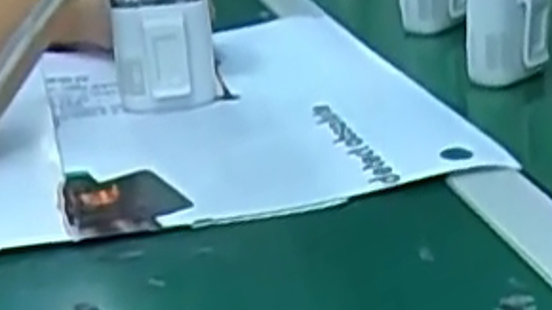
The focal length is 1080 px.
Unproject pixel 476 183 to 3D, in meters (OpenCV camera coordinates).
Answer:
(0.114, 0.016, 0.604)

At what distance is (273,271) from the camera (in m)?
0.520

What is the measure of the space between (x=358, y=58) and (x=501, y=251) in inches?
11.71

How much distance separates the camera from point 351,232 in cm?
55.4

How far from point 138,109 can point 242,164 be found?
85 mm

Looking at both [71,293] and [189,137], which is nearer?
[71,293]

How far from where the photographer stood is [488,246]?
0.522 meters

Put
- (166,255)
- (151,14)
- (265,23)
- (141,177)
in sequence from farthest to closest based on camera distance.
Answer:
(265,23), (151,14), (141,177), (166,255)

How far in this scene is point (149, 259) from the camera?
554mm

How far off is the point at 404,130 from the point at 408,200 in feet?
0.683

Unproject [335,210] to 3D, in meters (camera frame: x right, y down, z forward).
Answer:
(0.033, 0.030, 0.582)

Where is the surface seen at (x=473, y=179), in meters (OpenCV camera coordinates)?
(0.111, 0.014, 0.602)

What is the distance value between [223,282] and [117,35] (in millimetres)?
265

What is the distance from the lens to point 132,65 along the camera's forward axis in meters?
0.743

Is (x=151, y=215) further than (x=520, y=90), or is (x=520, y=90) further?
(x=520, y=90)

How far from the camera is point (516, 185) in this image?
619mm

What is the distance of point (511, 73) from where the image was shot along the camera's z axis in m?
0.749

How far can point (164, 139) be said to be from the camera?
0.781 m

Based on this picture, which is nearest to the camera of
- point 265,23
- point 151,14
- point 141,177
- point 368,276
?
point 368,276

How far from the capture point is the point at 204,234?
1.890ft

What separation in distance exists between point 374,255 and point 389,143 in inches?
10.80

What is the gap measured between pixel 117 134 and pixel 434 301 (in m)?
0.342

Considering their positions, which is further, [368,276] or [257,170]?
[257,170]
